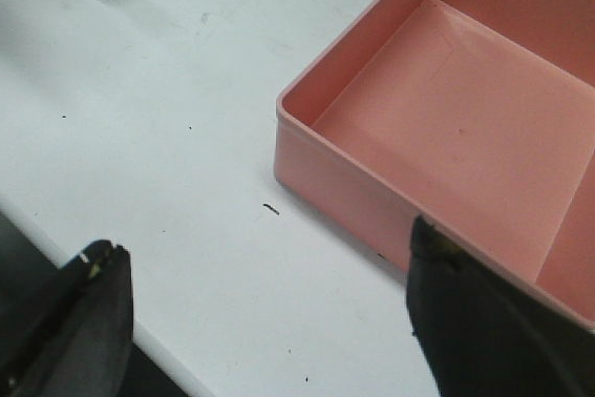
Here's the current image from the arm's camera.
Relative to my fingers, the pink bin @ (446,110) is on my right.
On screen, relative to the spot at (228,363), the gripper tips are higher.
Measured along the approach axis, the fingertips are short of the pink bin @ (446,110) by 37.4 cm.
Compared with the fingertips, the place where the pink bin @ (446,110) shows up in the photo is higher.
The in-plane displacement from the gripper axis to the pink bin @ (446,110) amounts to 17.6 cm to the right and 8.3 cm down.
